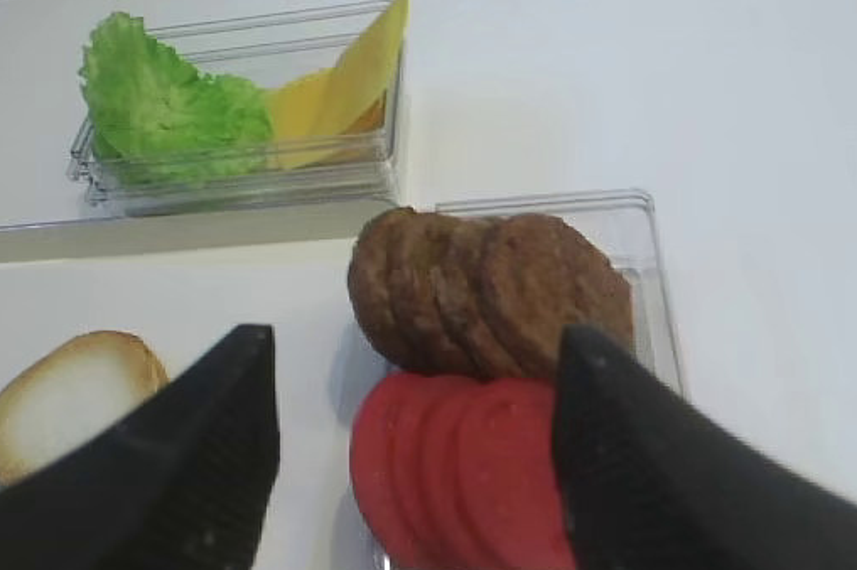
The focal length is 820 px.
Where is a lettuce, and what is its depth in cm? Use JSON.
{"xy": [171, 120], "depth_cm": 53.8}
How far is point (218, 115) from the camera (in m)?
0.552
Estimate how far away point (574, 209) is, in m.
0.432
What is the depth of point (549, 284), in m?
0.398
